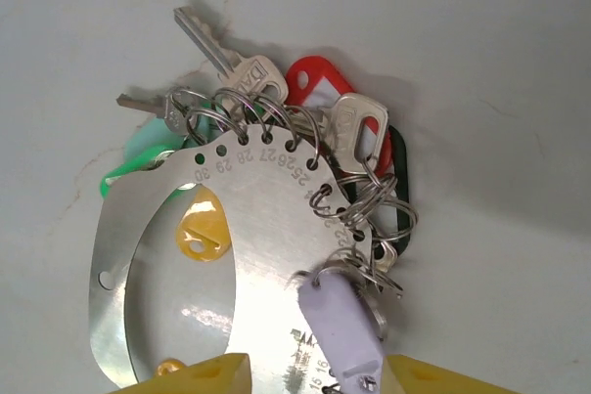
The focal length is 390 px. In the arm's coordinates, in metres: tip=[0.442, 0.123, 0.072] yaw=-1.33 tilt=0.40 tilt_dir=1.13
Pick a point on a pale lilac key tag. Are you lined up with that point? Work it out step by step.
Pale lilac key tag: at (342, 328)
Where the gripper would land: (353, 308)
Offset right in the image ≈ -0.004 m
Offset up in the image ≈ -0.007 m
Image right, in the arm's axes = (cos(yaw), sin(yaw)) = (cos(-1.33), sin(-1.33)) = (0.238, -0.971)
Image up, in the arm's axes = (-sin(yaw), cos(yaw)) = (0.971, 0.238)
Move = offset right * image right + offset up * image up = -0.004 * (0.238, -0.971) + (-0.007) * (0.971, 0.238) = (-0.008, 0.002) m
Goal = tip + move = (0.442, 0.123) + (-0.008, 0.002) = (0.434, 0.125) m
Length of the move = sqrt((-0.008)^2 + 0.002^2) = 0.008 m
Lined up (within 0.02 m)? 0.008 < 0.02, so yes
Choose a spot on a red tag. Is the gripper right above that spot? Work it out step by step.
Red tag: at (313, 83)
Where the gripper would land: (353, 308)
Offset right in the image ≈ -0.018 m
Offset up in the image ≈ 0.075 m
Image right, in the arm's axes = (cos(yaw), sin(yaw)) = (cos(-1.33), sin(-1.33)) = (0.238, -0.971)
Image up, in the arm's axes = (-sin(yaw), cos(yaw)) = (0.971, 0.238)
Move = offset right * image right + offset up * image up = -0.018 * (0.238, -0.971) + 0.075 * (0.971, 0.238) = (0.069, 0.035) m
Goal = tip + move = (0.442, 0.123) + (0.069, 0.035) = (0.511, 0.158) m
Length of the move = sqrt(0.069^2 + 0.035^2) = 0.077 m
Lined up (within 0.02 m)? 0.077 >= 0.02, so no
